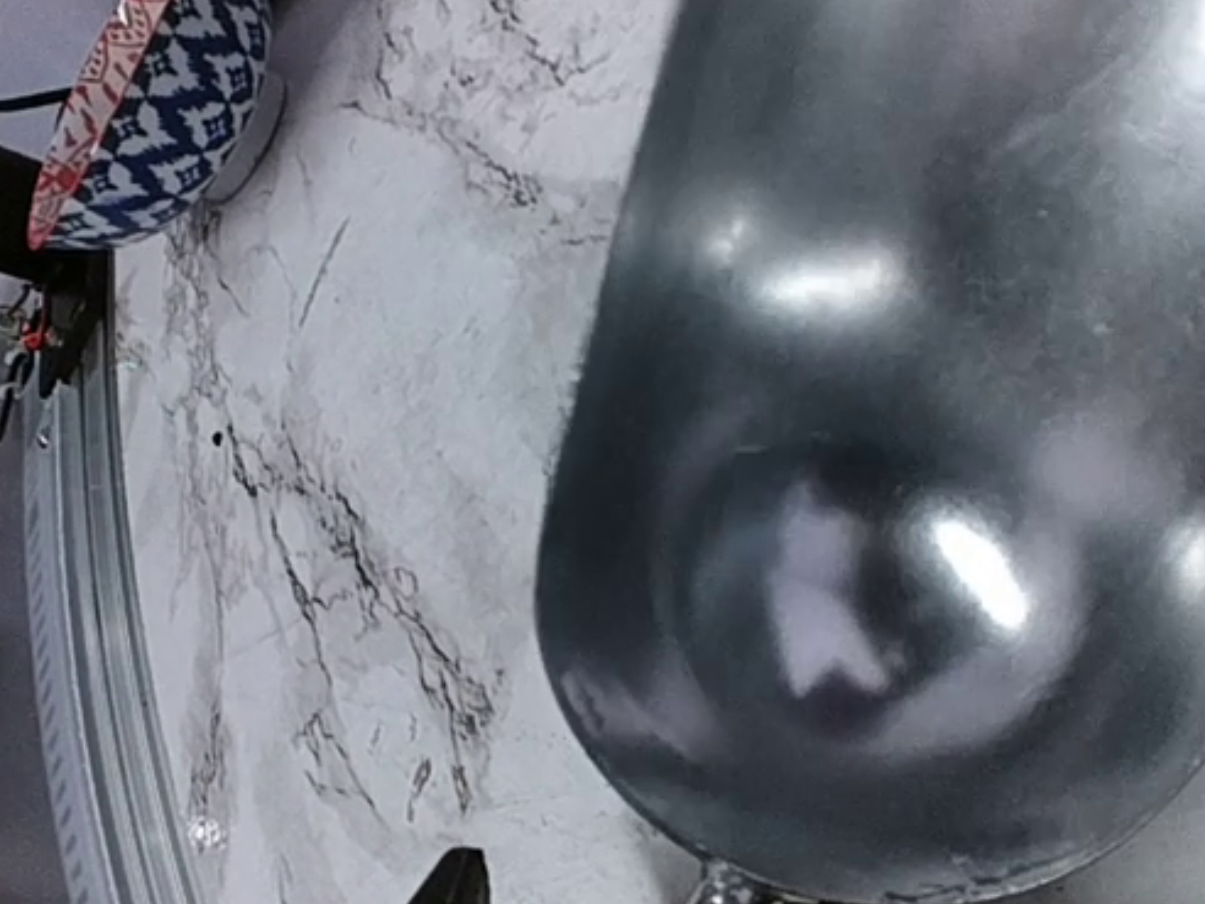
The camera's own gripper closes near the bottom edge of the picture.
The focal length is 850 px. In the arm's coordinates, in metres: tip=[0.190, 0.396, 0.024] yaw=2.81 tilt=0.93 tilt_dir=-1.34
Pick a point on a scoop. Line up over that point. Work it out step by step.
Scoop: at (1000, 405)
Where the gripper would land: (695, 869)
Error right in the picture ≈ 0.046 m
Error up in the picture ≈ 0.054 m
Picture right, in the arm's axes = (cos(yaw), sin(yaw)) = (cos(2.81), sin(2.81)) = (-0.946, 0.326)
Picture up, in the arm's axes = (-sin(yaw), cos(yaw)) = (-0.326, -0.946)
Move = error right × picture right + error up × picture up = 0.046 × (-0.946, 0.326) + 0.054 × (-0.326, -0.946) = (-0.061, -0.036) m
Target = tip + move = (0.190, 0.396) + (-0.061, -0.036) = (0.129, 0.360) m
Length of the move = √((-0.061)² + (-0.036)²) = 0.071 m
Lined up already (within 0.02 m)? 0.071 ≥ 0.02, so no
